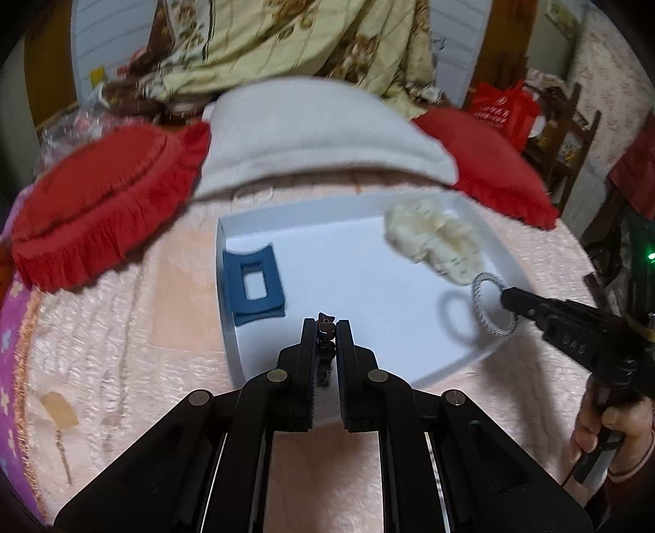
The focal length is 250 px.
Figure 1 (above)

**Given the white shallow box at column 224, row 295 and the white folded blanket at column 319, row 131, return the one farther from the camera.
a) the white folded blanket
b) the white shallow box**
a) the white folded blanket

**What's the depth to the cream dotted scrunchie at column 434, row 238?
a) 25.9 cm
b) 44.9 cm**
a) 25.9 cm

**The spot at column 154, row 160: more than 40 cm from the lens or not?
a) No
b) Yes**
a) No

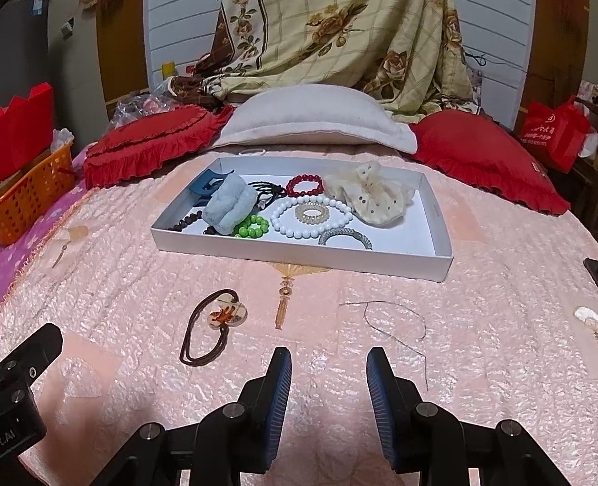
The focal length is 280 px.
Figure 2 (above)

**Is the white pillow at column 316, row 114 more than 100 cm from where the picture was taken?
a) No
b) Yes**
a) No

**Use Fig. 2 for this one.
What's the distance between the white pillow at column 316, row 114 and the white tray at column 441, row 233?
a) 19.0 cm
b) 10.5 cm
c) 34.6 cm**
c) 34.6 cm

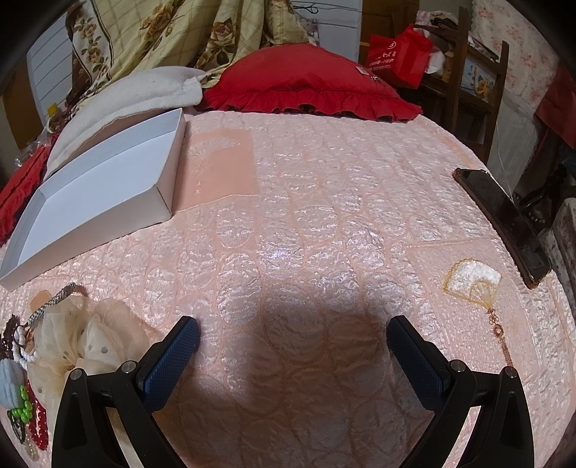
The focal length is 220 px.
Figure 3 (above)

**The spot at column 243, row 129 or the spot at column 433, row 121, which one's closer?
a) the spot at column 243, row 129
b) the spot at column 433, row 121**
a) the spot at column 243, row 129

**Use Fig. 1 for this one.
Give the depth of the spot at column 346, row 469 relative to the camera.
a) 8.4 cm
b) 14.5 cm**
b) 14.5 cm

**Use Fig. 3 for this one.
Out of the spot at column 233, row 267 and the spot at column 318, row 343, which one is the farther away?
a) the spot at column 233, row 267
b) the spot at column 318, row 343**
a) the spot at column 233, row 267

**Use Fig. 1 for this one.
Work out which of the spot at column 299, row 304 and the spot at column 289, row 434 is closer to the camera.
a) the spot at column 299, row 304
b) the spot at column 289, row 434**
b) the spot at column 289, row 434

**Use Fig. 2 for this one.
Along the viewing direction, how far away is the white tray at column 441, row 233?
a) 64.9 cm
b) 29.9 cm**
b) 29.9 cm

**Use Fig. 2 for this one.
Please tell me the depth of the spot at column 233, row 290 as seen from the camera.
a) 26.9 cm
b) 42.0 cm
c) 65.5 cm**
a) 26.9 cm

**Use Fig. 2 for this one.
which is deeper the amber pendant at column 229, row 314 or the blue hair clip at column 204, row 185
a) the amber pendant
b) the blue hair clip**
b) the blue hair clip

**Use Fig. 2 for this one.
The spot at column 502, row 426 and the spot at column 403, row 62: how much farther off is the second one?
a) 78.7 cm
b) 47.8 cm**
a) 78.7 cm

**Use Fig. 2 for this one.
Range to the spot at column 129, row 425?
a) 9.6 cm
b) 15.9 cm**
b) 15.9 cm

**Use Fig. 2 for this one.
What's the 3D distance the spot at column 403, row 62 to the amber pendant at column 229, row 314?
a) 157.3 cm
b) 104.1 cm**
b) 104.1 cm

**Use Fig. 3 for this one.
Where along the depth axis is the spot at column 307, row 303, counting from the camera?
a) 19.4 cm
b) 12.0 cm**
b) 12.0 cm

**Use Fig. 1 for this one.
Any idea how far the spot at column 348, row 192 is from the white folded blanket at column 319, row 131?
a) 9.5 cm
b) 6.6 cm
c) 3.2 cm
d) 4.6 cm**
a) 9.5 cm

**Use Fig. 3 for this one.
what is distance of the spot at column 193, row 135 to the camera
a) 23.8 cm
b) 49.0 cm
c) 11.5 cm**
a) 23.8 cm

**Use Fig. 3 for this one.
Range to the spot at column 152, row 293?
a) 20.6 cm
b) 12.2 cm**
b) 12.2 cm

